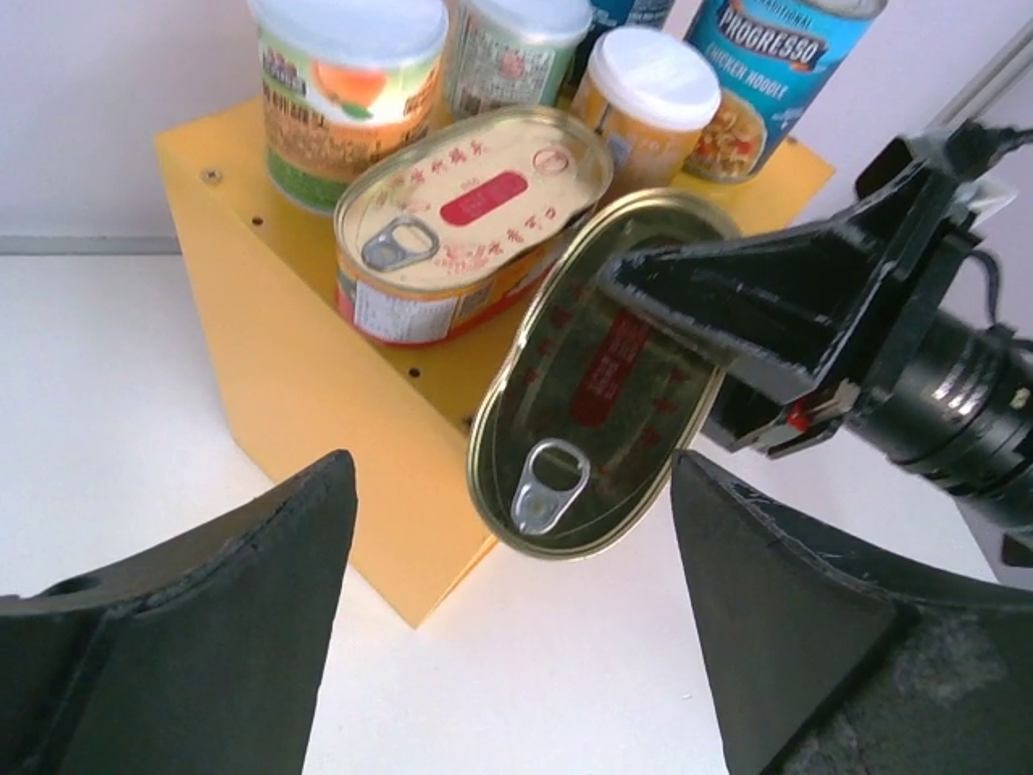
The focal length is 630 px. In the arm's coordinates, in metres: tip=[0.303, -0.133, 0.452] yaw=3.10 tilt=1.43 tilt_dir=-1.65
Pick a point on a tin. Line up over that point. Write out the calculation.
Tin: pixel (593, 399)
Where the gripper would land: (375, 682)
Error right in the image ≈ 0.041 m
Error up in the image ≈ 0.051 m
Image right, in the arm's axes = (cos(yaw), sin(yaw)) = (cos(3.10), sin(3.10)) = (-0.999, 0.042)
Image up, in the arm's axes = (-sin(yaw), cos(yaw)) = (-0.042, -0.999)
Move = error right × image right + error up × image up = 0.041 × (-0.999, 0.042) + 0.051 × (-0.042, -0.999) = (-0.043, -0.049) m
New position = tip + move = (0.303, -0.133) + (-0.043, -0.049) = (0.260, -0.182) m
Distance to move = √((-0.043)² + (-0.049)²) = 0.065 m
Lined up already (within 0.02 m)? 0.065 ≥ 0.02, so no
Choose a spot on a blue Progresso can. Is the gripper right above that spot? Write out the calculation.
Blue Progresso can: pixel (772, 52)
Where the gripper would land: (375, 682)
Error right in the image ≈ 0.139 m
Error up in the image ≈ 0.251 m
Image right, in the arm's axes = (cos(yaw), sin(yaw)) = (cos(3.10), sin(3.10)) = (-0.999, 0.042)
Image up, in the arm's axes = (-sin(yaw), cos(yaw)) = (-0.042, -0.999)
Move = error right × image right + error up × image up = 0.139 × (-0.999, 0.042) + 0.251 × (-0.042, -0.999) = (-0.149, -0.245) m
New position = tip + move = (0.303, -0.133) + (-0.149, -0.245) = (0.154, -0.378) m
Distance to move = √((-0.149)² + (-0.245)²) = 0.287 m
Lined up (within 0.02 m)? 0.287 ≥ 0.02, so no
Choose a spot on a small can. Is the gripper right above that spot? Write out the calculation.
Small can: pixel (449, 230)
Where the gripper would land: (375, 682)
Error right in the image ≈ -0.013 m, after correcting for the viewing angle (in raw pixels, the point is right of the landing spot)
Error up in the image ≈ 0.130 m
Image right, in the arm's axes = (cos(yaw), sin(yaw)) = (cos(3.10), sin(3.10)) = (-0.999, 0.042)
Image up, in the arm's axes = (-sin(yaw), cos(yaw)) = (-0.042, -0.999)
Move = error right × image right + error up × image up = -0.013 × (-0.999, 0.042) + 0.130 × (-0.042, -0.999) = (0.008, -0.130) m
New position = tip + move = (0.303, -0.133) + (0.008, -0.130) = (0.311, -0.263) m
Distance to move = √(0.008² + (-0.130)²) = 0.130 m
Lined up (within 0.02 m)? 0.130 ≥ 0.02, so no
